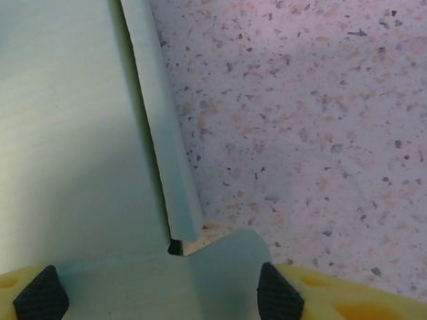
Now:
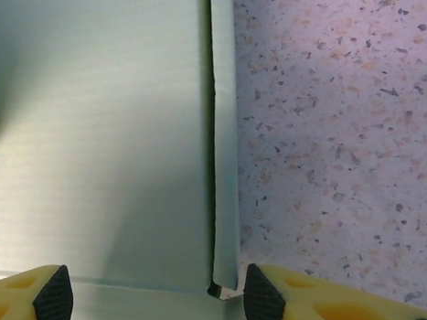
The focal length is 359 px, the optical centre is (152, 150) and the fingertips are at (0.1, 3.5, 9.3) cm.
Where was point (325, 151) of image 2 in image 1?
[310, 106]
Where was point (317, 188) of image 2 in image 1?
[313, 145]
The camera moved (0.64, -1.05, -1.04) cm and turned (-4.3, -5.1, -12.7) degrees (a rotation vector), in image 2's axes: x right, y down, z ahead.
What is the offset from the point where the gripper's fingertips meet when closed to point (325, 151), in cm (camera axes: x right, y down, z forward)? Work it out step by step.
In image 1: (310, 106)
Lens distortion: small
Corrected for the turn = (310, 106) rotated by (4.3, 5.1, 12.7) degrees = (360, 118)
Shift in x = 360 - 325 = 35 px
Pixels from centre = 360 - 152 = 208 px
Depth = (focal length × move right - pixels from centre × move ahead) / shift = (359 × 0.64 - 208 × (-1.04)) / 35 = (229.76 - (-216.32)) / 35 = 446.08 / 35 = 12.7 cm
Right of the camera = (x - centre x) × depth / focal length = (325 - 152) × 12.7 / 359 = 6.1 cm
Down from the camera = (y - centre y) × depth / focal length = (151 - 150) × 12.7 / 359 = 0.0 cm
From the fingertips = (right, down, depth) - fingertips = (6.1, 0.0, 12.7) - (0.1, 3.5, 9.3) = (6.0, -3.5, 3.4) cm
Between the fingers? no
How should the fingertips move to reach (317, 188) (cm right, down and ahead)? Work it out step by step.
In image 1: (313, 145)
Lens distortion: small
Corrected for the turn = (313, 145) rotated by (4.3, 5.1, 12.7) degrees = (353, 158)
Shift in x = 353 - 317 = 36 px
Pixels from centre = 353 - 152 = 201 px
Depth = (focal length × move right - pixels from centre × move ahead) / shift = (359 × 0.64 - 201 × (-1.04)) / 36 = (229.76 - (-209.04)) / 36 = 438.8 / 36 = 12.2 cm
Right of the camera = (x - centre x) × depth / focal length = (317 - 152) × 12.2 / 359 = 5.6 cm
Down from the camera = (y - centre y) × depth / focal length = (188 - 150) × 12.2 / 359 = 1.3 cm
From the fingertips = (right, down, depth) - fingertips = (5.6, 1.3, 12.2) - (0.1, 3.5, 9.3) = (5.5, -2.2, 2.9) cm
Between the fingers? no
